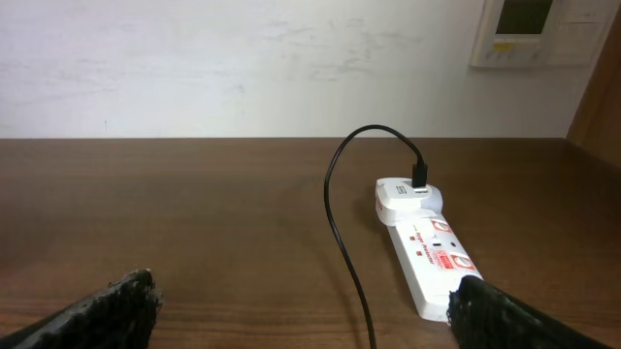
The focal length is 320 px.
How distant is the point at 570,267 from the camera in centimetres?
33.6

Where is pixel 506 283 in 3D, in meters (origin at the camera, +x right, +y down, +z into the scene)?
(0.202, 0.111, 0.316)

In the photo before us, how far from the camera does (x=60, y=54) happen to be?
1.801ft

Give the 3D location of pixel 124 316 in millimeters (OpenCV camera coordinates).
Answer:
(-46, 36, 79)

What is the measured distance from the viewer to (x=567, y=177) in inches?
19.85

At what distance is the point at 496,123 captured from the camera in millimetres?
631

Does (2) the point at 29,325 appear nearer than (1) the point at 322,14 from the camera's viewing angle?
Yes

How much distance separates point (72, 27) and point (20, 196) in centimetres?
29.4

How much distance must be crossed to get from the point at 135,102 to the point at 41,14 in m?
0.189

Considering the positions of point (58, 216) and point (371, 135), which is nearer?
point (58, 216)

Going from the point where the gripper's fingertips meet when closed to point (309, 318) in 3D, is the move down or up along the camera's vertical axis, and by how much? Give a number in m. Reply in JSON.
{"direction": "down", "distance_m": 0.095}

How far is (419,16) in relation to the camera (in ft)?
1.758

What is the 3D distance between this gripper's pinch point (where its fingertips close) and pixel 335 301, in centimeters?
22.2

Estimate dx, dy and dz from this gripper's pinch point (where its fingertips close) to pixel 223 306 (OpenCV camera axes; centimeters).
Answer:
(-7.8, 8.9, 19.6)

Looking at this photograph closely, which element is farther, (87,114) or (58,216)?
(87,114)

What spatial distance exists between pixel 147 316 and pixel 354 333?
0.221 m

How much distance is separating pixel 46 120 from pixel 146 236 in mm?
427

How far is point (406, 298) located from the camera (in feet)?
0.990

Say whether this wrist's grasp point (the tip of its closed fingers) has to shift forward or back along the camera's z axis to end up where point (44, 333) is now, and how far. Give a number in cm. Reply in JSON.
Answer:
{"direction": "back", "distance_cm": 3.7}

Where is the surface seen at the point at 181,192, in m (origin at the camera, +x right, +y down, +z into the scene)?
(-0.183, 0.028, 0.458)

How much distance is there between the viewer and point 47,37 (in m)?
0.535

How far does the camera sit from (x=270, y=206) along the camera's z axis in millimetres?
431

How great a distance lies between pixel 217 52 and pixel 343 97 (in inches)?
9.50

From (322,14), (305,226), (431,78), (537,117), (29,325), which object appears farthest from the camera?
(537,117)

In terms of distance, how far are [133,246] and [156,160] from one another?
0.733 feet

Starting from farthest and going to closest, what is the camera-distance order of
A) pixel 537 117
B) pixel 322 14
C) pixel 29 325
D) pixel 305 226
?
pixel 537 117
pixel 322 14
pixel 305 226
pixel 29 325

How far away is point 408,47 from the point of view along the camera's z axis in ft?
1.836
